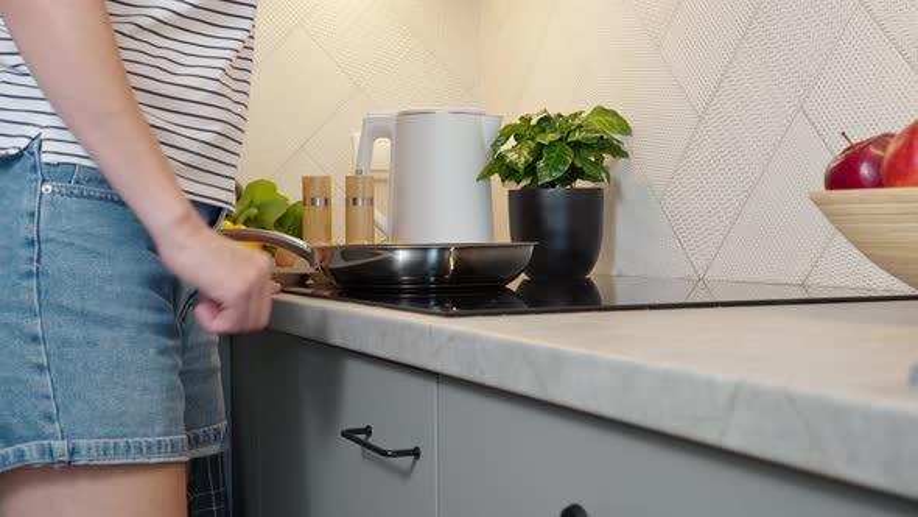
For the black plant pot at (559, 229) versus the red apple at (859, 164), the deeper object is the black plant pot.
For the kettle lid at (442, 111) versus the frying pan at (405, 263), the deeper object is the kettle lid.
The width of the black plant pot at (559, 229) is 14 cm.
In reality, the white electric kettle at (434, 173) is 20 cm wide.
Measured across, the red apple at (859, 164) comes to 9 cm.
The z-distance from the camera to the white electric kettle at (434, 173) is 253 cm.
